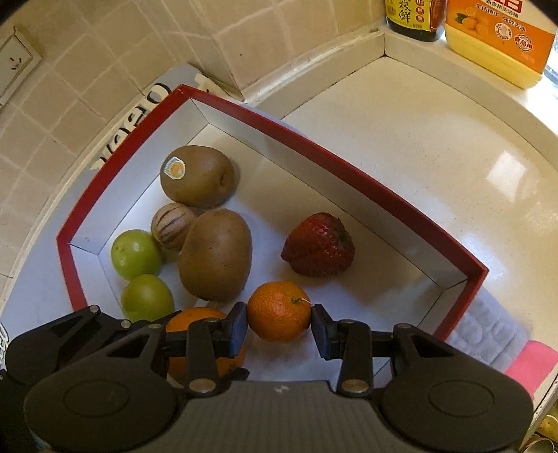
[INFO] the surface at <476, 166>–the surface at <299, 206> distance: 0.196 metres
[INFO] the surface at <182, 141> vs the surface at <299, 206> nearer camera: the surface at <299, 206>
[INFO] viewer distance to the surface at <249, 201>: 0.220 metres
